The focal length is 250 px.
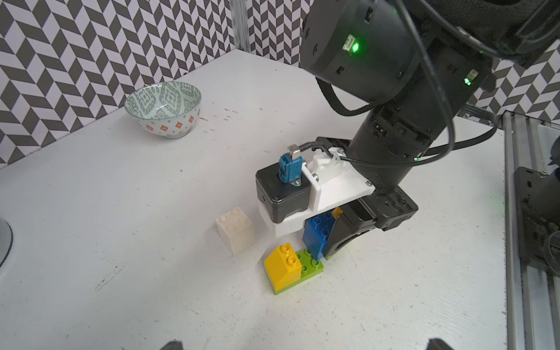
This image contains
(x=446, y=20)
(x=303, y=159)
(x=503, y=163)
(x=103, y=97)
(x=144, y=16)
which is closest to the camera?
(x=446, y=20)

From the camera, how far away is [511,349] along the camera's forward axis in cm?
22.6

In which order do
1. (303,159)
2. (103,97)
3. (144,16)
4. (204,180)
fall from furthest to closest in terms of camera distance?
(144,16) → (103,97) → (204,180) → (303,159)

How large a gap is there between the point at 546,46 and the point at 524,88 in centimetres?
52.8

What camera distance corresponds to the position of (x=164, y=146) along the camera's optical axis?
1.425ft

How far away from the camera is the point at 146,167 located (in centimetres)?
39.7

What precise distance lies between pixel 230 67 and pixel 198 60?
0.281ft

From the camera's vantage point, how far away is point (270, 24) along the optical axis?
74.8cm

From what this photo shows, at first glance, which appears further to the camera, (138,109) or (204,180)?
(138,109)

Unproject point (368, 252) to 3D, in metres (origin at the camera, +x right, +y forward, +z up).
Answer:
(0.110, 0.298, -0.091)

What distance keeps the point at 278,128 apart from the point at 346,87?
313 mm

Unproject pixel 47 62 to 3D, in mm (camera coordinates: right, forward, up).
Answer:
(-352, 413, 157)

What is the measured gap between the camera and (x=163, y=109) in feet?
1.520

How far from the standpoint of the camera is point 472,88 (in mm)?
170

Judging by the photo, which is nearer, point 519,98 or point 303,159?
point 303,159

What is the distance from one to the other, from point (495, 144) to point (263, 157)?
0.430 m

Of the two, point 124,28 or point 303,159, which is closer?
point 303,159

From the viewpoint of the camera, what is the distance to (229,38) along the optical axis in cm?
74.4

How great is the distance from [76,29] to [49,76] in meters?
0.082

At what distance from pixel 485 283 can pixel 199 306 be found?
1.068 feet

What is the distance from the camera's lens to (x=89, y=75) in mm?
465

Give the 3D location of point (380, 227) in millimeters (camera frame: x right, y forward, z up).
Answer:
(86, 207, -42)

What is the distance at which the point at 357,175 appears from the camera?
0.210m
